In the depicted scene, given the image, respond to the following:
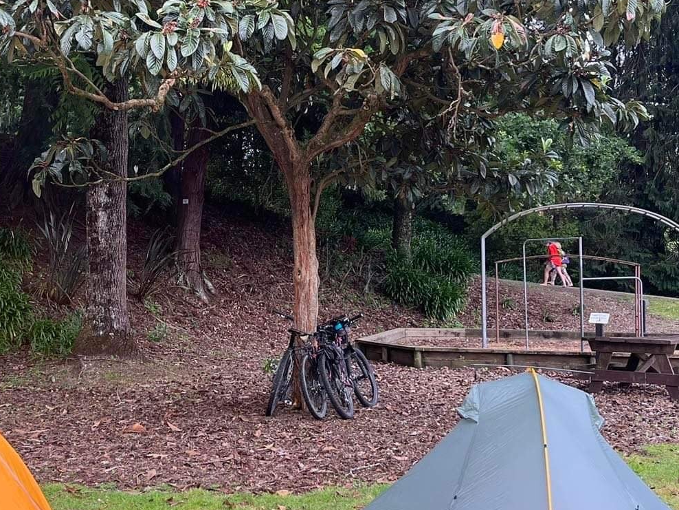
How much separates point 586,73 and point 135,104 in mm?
3934

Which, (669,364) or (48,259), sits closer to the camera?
(669,364)

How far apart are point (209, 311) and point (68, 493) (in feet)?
28.1

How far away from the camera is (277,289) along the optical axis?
18104 millimetres

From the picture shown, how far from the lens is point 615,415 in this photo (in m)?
10.9

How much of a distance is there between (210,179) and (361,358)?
30.5ft

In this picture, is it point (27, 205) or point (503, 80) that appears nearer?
point (503, 80)

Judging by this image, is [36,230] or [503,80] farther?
[36,230]

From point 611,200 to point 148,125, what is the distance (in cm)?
1461

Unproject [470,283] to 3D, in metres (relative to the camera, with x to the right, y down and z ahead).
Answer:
(2.55, 0.55, 21.14)

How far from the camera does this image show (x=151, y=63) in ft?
23.0

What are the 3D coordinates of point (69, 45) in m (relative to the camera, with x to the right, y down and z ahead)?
(-1.94, -1.50, 7.29)

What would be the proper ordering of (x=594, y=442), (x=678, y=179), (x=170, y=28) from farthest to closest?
(x=678, y=179) > (x=170, y=28) > (x=594, y=442)

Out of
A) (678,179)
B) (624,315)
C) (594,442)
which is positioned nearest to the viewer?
(594,442)

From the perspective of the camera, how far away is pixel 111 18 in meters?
7.27

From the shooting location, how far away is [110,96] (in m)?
12.3

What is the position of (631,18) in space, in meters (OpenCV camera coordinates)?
(2.31, -1.89, 8.51)

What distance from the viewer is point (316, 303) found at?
405 inches

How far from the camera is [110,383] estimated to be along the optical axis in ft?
38.7

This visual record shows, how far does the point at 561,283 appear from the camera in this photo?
2306 cm

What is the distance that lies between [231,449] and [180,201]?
8.47 m

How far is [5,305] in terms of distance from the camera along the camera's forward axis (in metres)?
13.0

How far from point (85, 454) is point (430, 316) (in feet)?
37.0
